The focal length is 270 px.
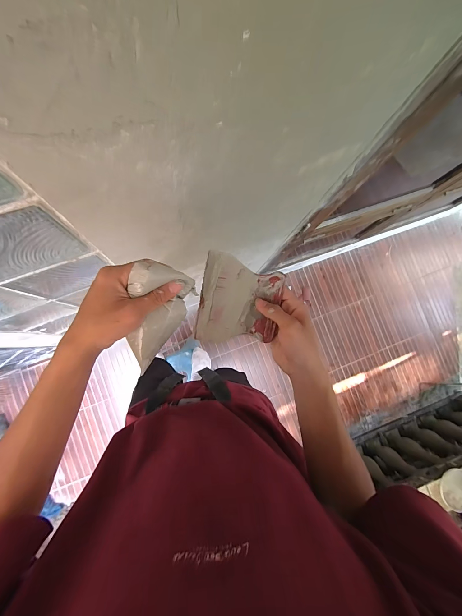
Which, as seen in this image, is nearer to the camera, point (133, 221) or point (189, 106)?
point (189, 106)

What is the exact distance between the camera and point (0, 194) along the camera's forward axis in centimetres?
30.5

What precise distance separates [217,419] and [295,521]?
0.497ft

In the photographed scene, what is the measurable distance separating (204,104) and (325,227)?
2.838 ft

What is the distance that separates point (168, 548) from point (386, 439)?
79.53 inches

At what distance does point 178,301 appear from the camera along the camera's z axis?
30.8 centimetres

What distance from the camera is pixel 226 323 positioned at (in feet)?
1.216

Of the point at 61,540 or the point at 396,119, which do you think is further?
the point at 396,119

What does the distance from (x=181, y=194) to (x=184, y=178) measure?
0.129ft

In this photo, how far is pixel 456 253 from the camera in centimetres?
218.7

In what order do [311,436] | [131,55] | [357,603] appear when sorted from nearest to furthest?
[357,603], [131,55], [311,436]

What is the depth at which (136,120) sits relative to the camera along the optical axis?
27.7 centimetres

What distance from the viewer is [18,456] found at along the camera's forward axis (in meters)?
0.257

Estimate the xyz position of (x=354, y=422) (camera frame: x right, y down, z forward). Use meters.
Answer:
(0.858, 0.792, 1.852)

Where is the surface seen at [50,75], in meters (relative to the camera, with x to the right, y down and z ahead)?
(-0.141, -0.181, 0.208)

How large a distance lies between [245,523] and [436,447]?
1974mm

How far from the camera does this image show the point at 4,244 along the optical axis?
0.393 metres

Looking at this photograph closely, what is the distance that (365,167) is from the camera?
2.046 feet

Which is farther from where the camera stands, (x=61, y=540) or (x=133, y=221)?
(x=133, y=221)

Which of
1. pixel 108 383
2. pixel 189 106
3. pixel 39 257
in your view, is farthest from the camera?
pixel 108 383

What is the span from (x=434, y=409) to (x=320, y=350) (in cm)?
94.7

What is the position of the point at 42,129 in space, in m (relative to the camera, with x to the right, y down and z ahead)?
(-0.176, -0.166, 0.248)

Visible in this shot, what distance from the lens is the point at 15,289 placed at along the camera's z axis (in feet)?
1.776
